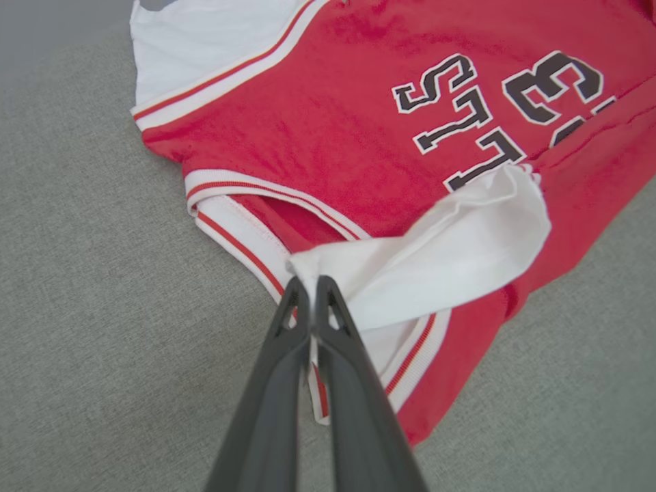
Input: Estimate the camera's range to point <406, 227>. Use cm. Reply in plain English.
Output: Point <406, 227> is at a depth of 19.3 cm.
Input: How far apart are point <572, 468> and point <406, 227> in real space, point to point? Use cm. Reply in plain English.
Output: Measured in 3D, the distance from point <572, 468> to point <406, 227> is 16.7 cm.
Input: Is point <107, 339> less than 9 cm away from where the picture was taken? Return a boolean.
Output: false
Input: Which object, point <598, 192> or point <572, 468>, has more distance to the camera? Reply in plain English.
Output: Between point <598, 192> and point <572, 468>, the one lying at greater depth is point <598, 192>.
